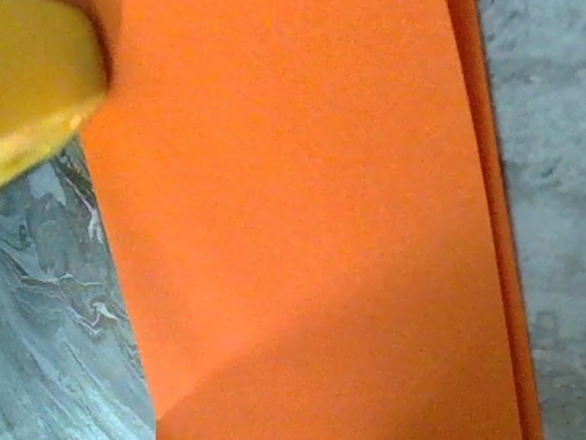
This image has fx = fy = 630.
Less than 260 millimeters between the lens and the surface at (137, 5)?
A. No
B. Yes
B
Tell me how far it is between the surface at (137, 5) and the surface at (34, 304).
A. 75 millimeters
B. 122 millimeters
B
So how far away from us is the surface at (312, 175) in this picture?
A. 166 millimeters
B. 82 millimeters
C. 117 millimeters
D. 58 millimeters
B
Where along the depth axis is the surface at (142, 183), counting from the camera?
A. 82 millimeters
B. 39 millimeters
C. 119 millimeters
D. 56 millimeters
C
